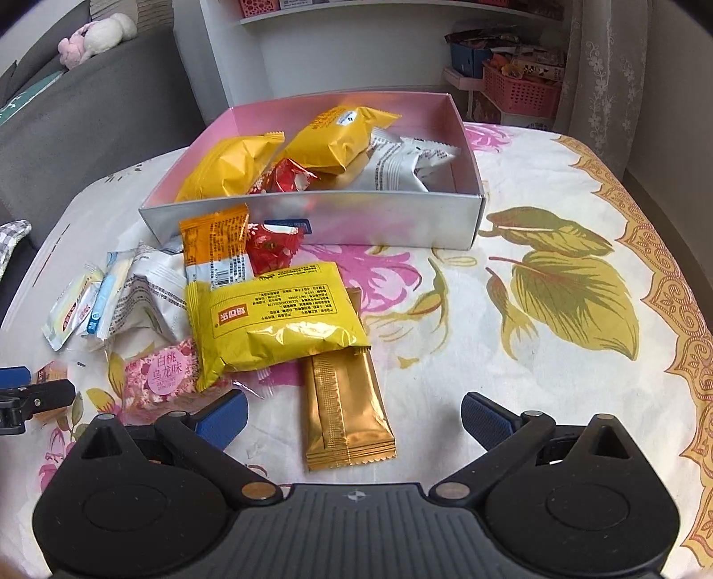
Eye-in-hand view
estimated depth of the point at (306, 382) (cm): 16.2
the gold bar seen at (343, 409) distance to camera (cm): 15.1
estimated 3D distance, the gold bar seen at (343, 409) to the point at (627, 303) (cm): 20.9
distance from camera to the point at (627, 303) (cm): 18.0
